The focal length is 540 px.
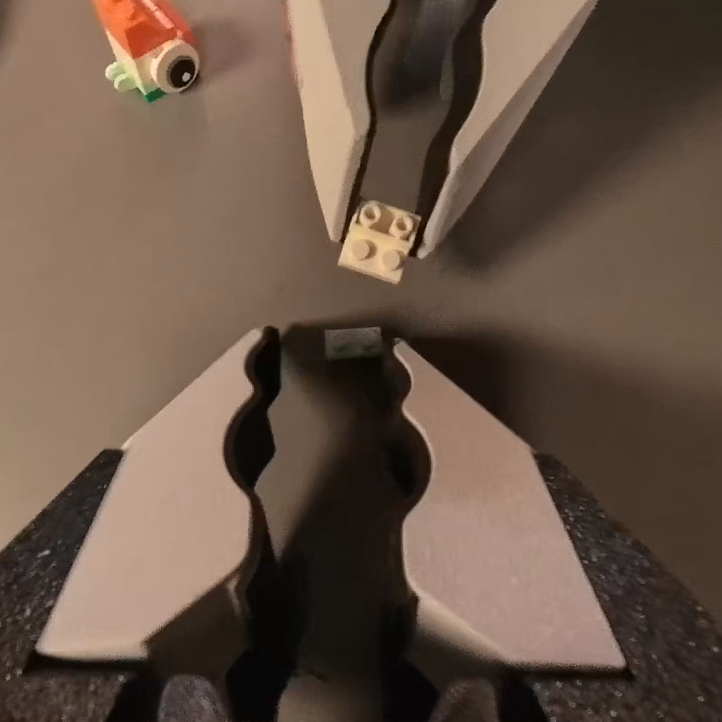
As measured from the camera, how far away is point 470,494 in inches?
3.39

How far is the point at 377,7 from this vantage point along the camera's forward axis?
119 millimetres

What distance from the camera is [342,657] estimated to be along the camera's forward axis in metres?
0.130

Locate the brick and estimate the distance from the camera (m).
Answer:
(375, 257), 0.136 m

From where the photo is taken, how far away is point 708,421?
16.4cm

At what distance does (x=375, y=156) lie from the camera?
0.598 ft

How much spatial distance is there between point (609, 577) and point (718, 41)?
22.3 centimetres

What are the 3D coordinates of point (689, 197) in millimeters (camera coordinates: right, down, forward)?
(106, -52, 190)

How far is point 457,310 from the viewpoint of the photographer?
0.167 meters

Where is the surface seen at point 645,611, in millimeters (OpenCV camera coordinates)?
(36, 32, 69)

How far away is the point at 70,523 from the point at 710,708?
0.084m

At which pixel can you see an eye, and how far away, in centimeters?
(177, 70), 17.3 centimeters

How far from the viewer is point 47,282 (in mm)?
154

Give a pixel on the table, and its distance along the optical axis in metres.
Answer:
[98, 242], 0.160 metres

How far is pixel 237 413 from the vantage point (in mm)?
100
